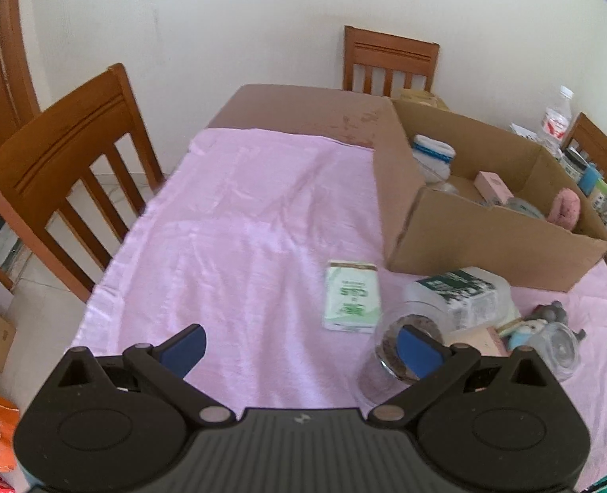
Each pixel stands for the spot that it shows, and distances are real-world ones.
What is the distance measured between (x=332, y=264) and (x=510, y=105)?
4.439ft

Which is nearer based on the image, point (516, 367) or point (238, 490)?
point (238, 490)

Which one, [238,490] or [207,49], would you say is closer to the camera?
[238,490]

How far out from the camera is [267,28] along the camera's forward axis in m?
0.900

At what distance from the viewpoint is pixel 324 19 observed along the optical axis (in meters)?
0.864

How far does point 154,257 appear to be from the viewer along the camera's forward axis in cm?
27.1

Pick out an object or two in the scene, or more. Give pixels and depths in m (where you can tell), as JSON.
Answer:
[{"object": "clear jar", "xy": [397, 362]}, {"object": "green tissue pack", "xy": [351, 297], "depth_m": 0.242}, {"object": "white bottle", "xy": [460, 294], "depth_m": 0.203}, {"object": "pink cloth", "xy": [242, 228], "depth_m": 0.304}]

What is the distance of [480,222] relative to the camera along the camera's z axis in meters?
0.216

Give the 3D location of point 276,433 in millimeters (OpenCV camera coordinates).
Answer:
(-6, 38, 51)

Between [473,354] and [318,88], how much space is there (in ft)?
2.293

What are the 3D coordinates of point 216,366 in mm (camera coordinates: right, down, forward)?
(-68, 93, 210)

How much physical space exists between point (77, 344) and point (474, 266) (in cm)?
39.4

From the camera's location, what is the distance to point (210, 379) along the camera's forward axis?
20.2 centimetres

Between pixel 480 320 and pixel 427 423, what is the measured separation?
7.54 inches

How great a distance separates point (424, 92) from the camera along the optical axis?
20.17 inches

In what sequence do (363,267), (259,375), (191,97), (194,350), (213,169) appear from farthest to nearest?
(191,97)
(213,169)
(363,267)
(259,375)
(194,350)

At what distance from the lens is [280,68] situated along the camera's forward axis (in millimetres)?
1030

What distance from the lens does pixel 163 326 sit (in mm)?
225
